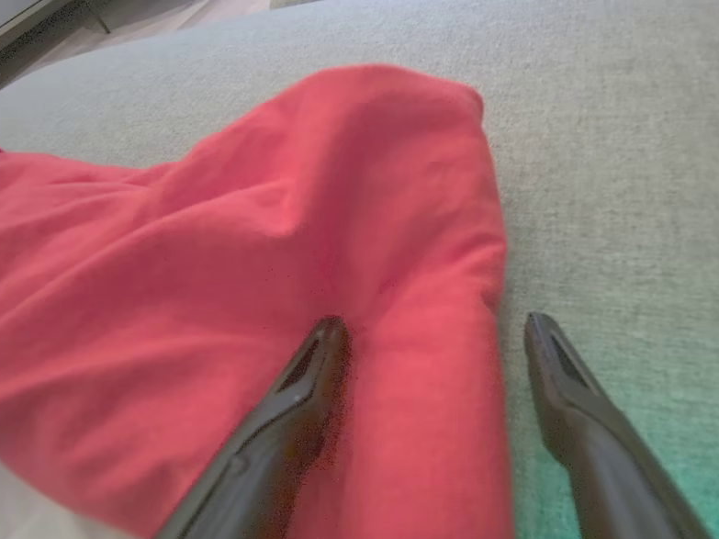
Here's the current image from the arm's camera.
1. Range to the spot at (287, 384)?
I'd say 8.9 centimetres.
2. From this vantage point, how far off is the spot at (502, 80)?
Roughly 17.1 centimetres.
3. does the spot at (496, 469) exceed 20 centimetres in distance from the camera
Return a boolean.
False
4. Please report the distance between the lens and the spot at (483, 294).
Around 9.5 centimetres.
